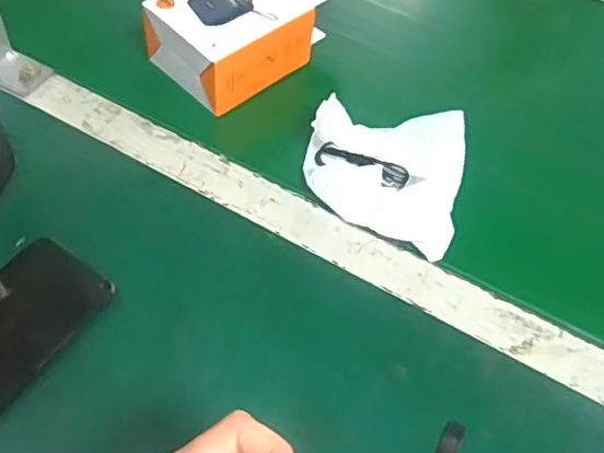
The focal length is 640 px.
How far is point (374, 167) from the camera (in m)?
0.459
